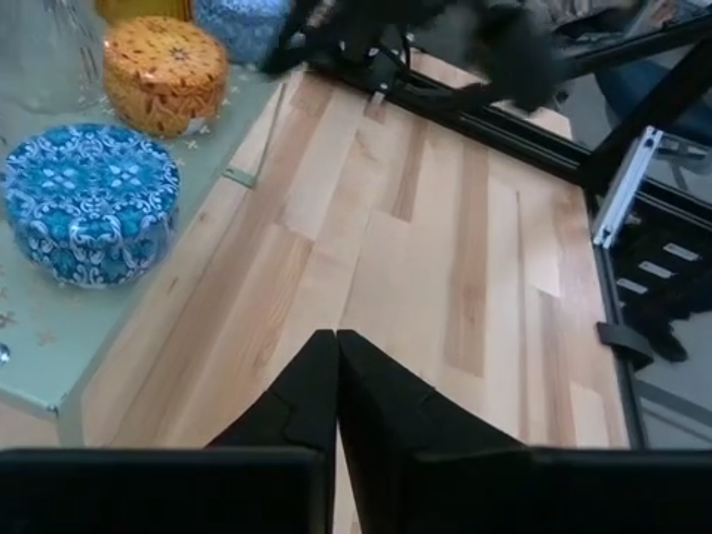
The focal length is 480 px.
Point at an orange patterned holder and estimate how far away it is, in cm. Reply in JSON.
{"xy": [163, 58], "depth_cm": 25.4}
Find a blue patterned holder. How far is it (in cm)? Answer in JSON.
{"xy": [88, 175], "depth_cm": 18.6}
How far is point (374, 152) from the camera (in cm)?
58.3
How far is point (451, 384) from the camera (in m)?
0.407
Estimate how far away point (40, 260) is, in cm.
17.8
